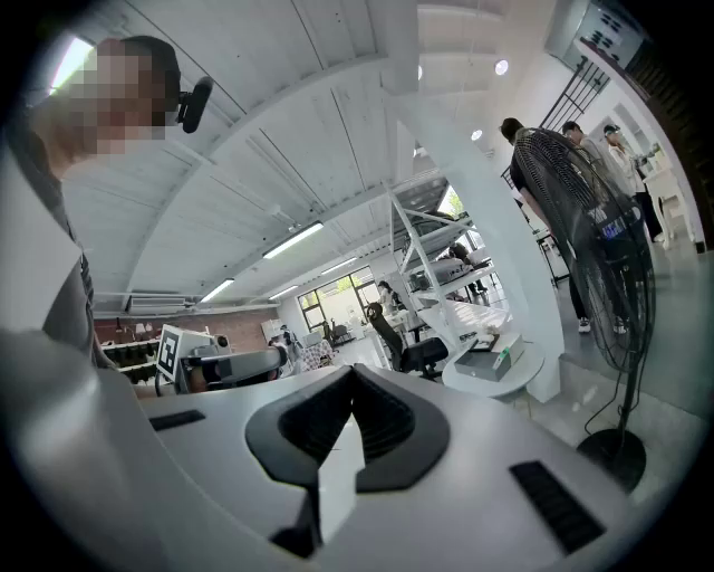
Relative to the surface at (442, 259), the surface at (393, 315) is further back by 1.4 meters.
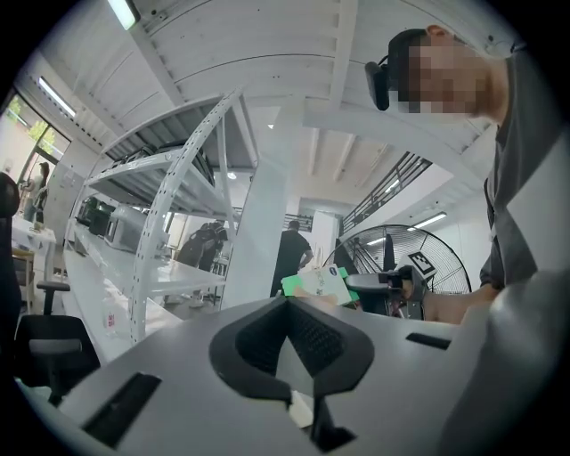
Relative to the surface at (267, 270), the surface at (181, 306) is further back by 0.8 meters.
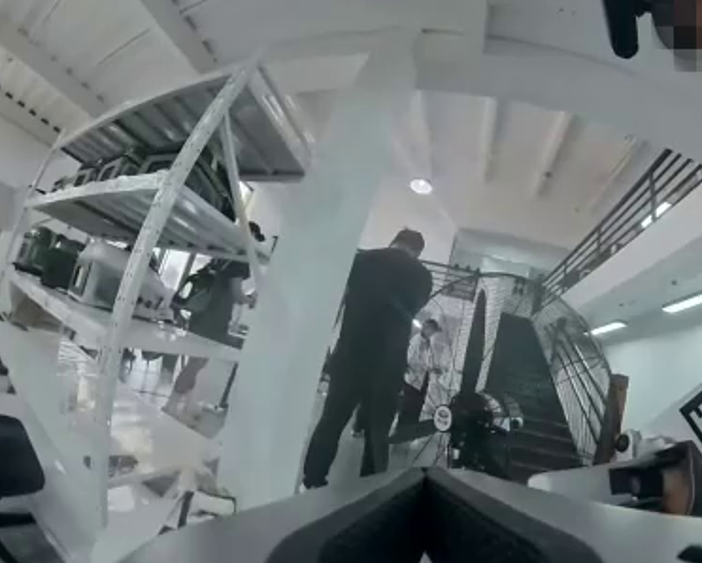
Relative to the surface at (284, 467), the surface at (601, 237) is further back by 2.5 meters.
